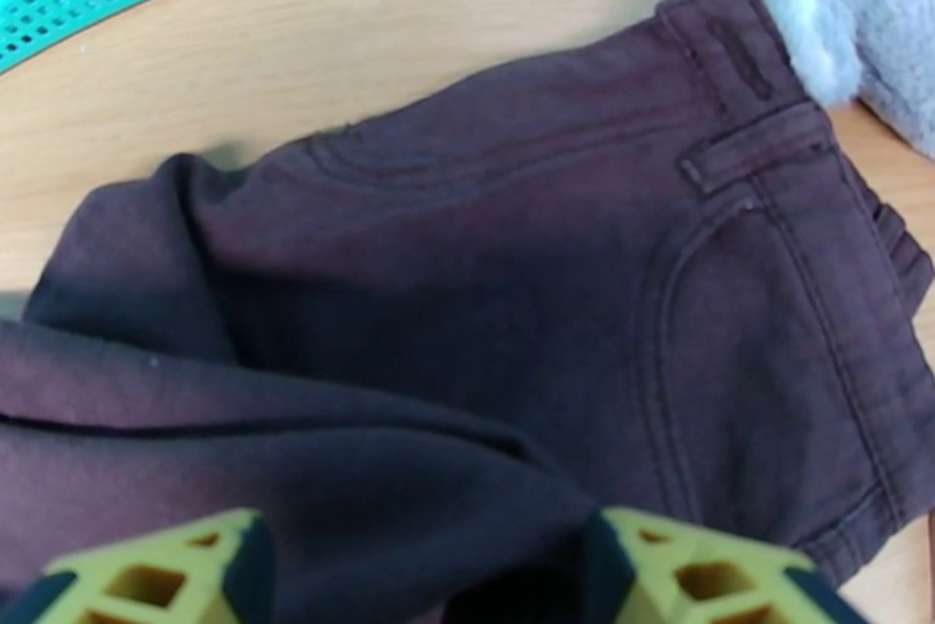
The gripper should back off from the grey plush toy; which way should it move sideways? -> left
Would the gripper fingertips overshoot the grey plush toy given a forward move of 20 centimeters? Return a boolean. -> True
